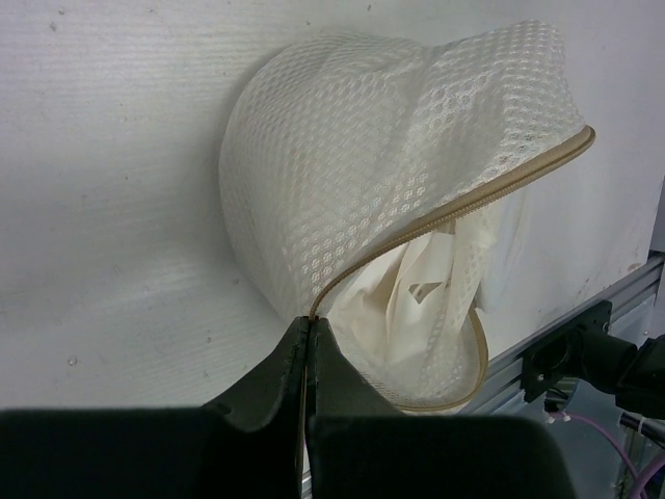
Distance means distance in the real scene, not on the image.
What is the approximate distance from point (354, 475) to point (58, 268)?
0.193 m

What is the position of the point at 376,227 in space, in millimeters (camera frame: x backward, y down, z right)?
(-144, -9, 13)

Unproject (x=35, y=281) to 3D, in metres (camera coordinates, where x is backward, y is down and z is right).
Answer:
(-0.173, 0.012, -0.131)

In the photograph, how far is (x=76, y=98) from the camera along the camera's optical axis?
0.545 feet

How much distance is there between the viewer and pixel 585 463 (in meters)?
0.670

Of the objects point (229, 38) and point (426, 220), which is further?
point (229, 38)

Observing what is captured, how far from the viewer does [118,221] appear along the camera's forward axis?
186 millimetres

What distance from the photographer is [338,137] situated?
157 mm

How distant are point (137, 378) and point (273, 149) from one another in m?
0.139

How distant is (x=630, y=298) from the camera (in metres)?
0.620

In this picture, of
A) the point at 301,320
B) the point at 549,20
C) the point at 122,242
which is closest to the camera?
the point at 301,320

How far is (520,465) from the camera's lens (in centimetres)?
3.1

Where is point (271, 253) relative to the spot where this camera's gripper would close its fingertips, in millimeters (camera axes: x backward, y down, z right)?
(-14, -24, -19)

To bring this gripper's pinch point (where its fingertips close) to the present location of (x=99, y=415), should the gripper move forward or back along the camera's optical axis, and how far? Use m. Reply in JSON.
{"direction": "back", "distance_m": 0.115}

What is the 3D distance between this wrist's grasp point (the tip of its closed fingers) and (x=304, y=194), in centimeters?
4.7

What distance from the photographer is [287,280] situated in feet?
0.501

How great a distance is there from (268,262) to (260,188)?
0.102 ft

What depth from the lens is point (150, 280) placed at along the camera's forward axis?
201 millimetres

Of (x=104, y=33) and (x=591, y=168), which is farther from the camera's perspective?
(x=591, y=168)

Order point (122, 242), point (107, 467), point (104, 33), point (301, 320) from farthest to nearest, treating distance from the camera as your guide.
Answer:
point (122, 242) → point (104, 33) → point (301, 320) → point (107, 467)

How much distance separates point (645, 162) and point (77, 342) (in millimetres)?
656

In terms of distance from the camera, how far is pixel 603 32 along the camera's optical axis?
39.5 centimetres

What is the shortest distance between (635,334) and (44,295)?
2.656ft

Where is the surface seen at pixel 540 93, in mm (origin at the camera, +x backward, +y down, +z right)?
(-148, -59, 74)

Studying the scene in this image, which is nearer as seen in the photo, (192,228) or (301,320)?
(301,320)

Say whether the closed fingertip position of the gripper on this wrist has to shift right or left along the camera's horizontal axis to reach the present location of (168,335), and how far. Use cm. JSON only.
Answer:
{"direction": "left", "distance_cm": 8.2}

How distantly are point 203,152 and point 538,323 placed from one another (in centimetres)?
41.8
